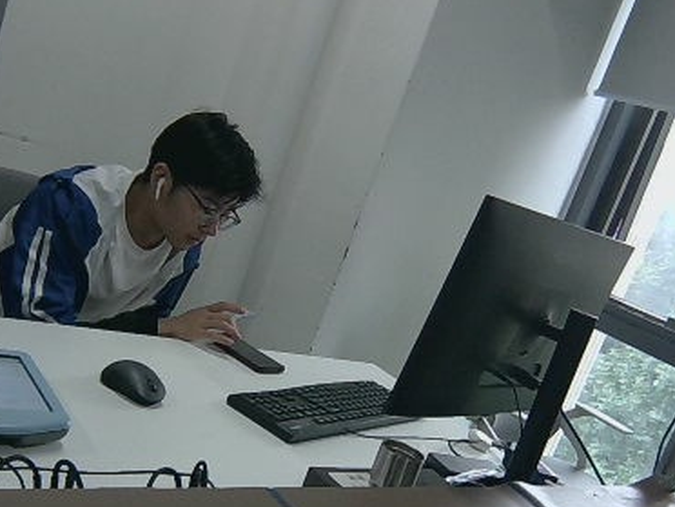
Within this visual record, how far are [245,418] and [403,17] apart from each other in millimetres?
1502

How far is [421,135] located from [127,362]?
4.817ft

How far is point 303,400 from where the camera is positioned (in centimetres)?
142.3

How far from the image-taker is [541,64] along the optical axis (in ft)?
8.946

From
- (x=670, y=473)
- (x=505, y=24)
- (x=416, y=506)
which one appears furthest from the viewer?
(x=505, y=24)

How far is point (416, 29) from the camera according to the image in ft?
7.895

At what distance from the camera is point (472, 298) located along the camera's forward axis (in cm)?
112.7

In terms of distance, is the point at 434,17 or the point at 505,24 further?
the point at 505,24

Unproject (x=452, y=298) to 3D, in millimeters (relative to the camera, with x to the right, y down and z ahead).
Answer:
(148, 59, 1092)

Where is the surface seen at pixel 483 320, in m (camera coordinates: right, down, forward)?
(0.201, 0.093, 1.169)

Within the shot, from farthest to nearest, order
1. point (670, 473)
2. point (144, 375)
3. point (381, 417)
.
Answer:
point (381, 417) → point (670, 473) → point (144, 375)

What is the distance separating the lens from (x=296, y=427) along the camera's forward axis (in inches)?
50.46

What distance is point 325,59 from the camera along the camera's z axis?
262.9 centimetres

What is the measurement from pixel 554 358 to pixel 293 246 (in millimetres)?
1449

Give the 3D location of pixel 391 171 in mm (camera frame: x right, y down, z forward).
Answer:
(154, -234, 2480)

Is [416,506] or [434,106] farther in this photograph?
[434,106]

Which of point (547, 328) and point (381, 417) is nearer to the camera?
point (547, 328)

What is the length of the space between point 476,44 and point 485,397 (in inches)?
59.46

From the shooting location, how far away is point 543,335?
129.3 cm

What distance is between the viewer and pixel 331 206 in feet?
8.308

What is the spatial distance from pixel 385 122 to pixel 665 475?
1.379 meters

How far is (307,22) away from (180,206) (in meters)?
1.292

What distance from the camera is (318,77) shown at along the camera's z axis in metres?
2.637
